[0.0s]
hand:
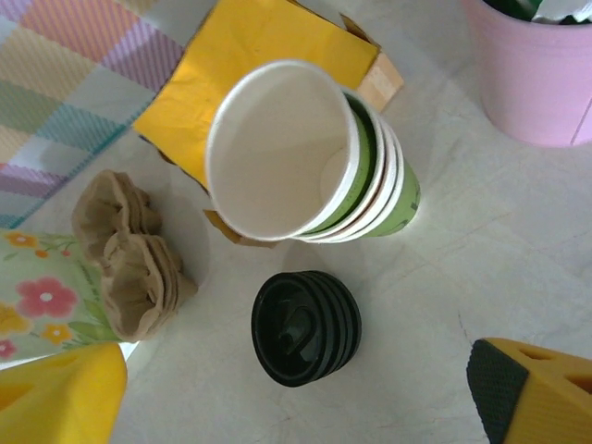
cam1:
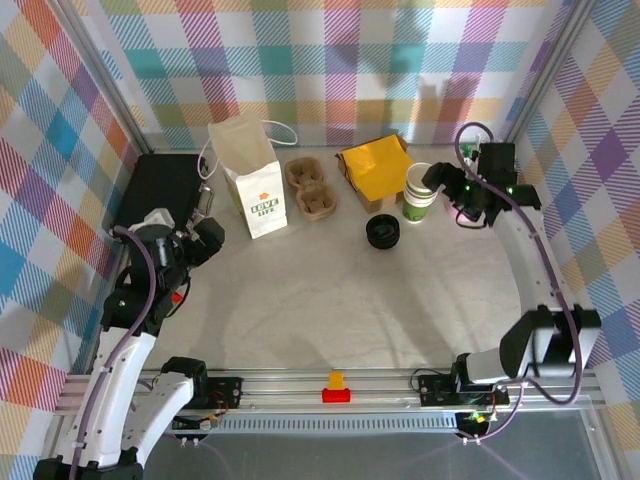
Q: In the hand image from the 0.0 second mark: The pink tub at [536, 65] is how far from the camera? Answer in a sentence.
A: Along the camera's viewing axis, the pink tub at [536, 65] is 16.3 centimeters out.
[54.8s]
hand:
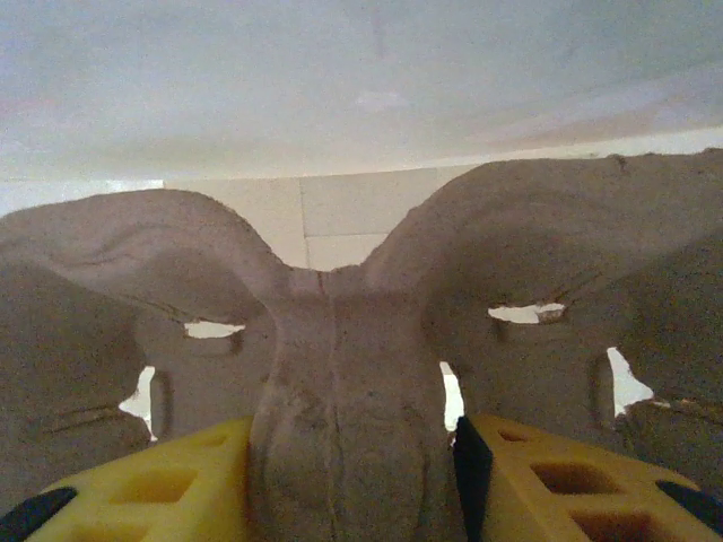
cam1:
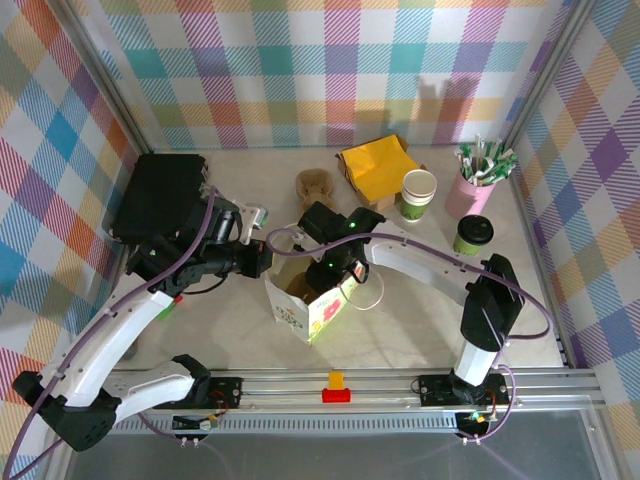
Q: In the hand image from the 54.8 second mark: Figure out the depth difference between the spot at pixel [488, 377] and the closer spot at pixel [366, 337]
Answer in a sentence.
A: The camera's distance to the spot at pixel [488, 377] is greater than its distance to the spot at pixel [366, 337] by 3.3 centimeters.
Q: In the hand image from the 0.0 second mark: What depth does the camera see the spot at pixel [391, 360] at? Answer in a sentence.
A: Measured from the camera, the spot at pixel [391, 360] is 30.6 centimeters away.
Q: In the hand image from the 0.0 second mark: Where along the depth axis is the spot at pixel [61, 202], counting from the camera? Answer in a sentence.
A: Seen from the camera, the spot at pixel [61, 202] lies at a depth of 63.4 centimeters.
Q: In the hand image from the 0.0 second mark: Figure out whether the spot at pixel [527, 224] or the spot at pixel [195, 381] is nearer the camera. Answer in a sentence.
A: Between the spot at pixel [195, 381] and the spot at pixel [527, 224], the lens is nearest to the spot at pixel [527, 224].
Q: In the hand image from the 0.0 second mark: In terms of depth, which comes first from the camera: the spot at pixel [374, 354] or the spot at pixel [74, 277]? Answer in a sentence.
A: In the comparison between the spot at pixel [374, 354] and the spot at pixel [74, 277], the closer to the camera is the spot at pixel [374, 354].
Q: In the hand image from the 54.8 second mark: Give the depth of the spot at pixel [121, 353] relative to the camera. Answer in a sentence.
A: The estimated depth of the spot at pixel [121, 353] from the camera is 10.8 centimeters.
